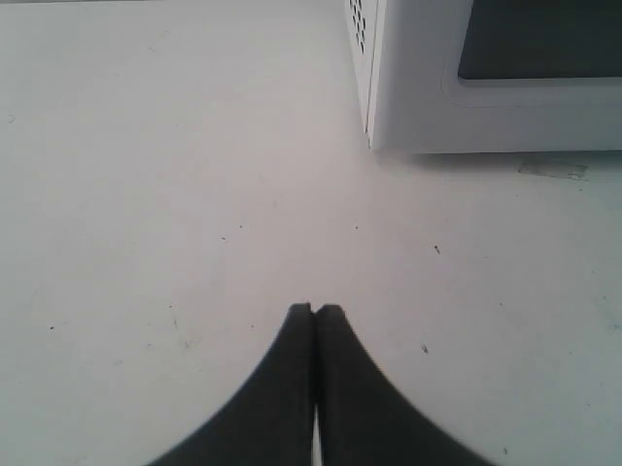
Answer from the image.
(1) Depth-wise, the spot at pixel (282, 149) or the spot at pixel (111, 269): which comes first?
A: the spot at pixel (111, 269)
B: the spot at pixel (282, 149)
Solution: A
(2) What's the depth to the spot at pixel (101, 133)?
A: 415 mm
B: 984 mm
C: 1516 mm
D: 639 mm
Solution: A
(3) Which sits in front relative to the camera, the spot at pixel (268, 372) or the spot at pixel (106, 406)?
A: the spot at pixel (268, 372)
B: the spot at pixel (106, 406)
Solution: A
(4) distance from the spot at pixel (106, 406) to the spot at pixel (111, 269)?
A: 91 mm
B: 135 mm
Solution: A
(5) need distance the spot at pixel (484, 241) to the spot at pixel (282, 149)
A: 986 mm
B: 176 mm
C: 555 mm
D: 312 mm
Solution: B
